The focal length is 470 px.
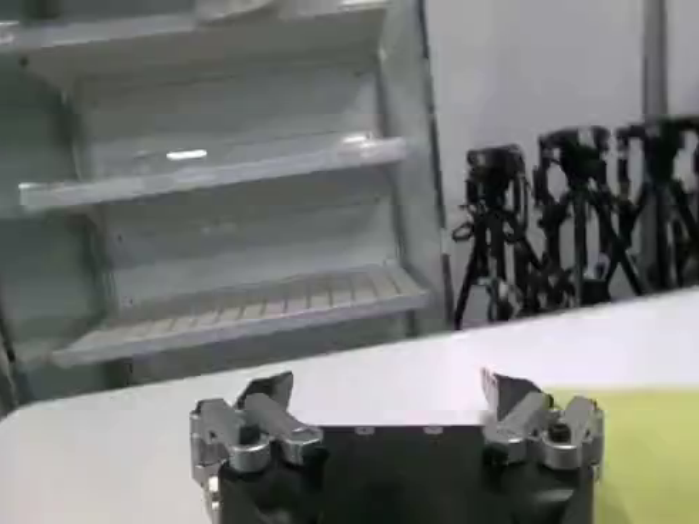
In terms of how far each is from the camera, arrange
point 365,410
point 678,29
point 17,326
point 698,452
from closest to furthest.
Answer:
1. point 698,452
2. point 365,410
3. point 17,326
4. point 678,29

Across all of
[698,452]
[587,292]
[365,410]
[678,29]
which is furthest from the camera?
[678,29]

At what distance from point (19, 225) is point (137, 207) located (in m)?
0.367

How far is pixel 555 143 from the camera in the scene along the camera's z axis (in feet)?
4.196

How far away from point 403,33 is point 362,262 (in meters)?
0.684

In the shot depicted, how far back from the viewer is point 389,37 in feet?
4.082

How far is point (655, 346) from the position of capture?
0.560m

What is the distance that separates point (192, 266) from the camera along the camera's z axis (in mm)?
1449

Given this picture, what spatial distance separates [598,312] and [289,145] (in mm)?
1053

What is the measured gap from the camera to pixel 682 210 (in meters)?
1.385

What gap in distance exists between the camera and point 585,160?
129.7cm

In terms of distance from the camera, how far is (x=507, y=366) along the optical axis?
0.563 meters

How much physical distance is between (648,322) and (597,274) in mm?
854

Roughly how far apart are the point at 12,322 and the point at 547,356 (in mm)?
1029

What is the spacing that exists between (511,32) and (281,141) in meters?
0.919

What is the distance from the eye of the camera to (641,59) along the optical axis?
1726mm

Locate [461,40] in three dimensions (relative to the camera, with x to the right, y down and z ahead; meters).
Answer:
(0.393, -0.771, 1.630)

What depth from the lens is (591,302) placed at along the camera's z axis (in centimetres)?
134.5

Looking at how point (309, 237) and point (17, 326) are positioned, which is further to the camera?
point (309, 237)

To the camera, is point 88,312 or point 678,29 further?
point 678,29

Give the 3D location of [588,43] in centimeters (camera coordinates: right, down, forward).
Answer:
(87.4, -79.8, 169.0)

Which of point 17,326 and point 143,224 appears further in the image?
point 143,224

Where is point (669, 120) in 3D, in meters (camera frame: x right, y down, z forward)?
(0.900, -0.397, 1.289)
